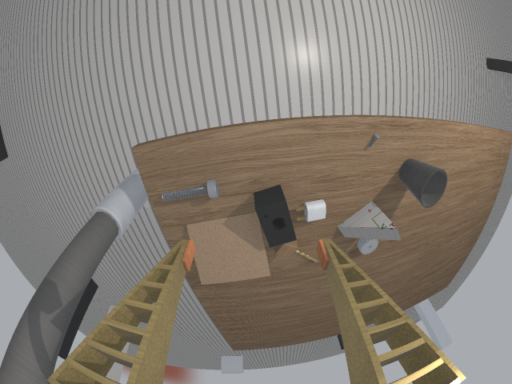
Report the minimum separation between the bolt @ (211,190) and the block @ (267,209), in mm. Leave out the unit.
59

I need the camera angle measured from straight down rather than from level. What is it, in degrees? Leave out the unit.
28

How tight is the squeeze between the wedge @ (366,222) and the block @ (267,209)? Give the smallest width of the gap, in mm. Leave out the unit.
110

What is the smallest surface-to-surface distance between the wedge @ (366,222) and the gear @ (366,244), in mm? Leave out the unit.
35

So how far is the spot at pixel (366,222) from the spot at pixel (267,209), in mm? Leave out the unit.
212

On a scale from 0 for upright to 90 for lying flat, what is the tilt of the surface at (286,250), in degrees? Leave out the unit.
90

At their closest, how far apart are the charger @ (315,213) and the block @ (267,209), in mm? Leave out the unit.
11

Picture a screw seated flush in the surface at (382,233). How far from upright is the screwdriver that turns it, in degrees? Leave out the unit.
46

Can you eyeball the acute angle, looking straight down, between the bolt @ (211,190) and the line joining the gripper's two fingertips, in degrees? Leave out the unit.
8

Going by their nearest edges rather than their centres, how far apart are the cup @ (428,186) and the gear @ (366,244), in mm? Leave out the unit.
139

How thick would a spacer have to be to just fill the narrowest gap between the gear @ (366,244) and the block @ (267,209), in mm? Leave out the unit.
193

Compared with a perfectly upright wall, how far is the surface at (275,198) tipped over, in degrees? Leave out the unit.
0

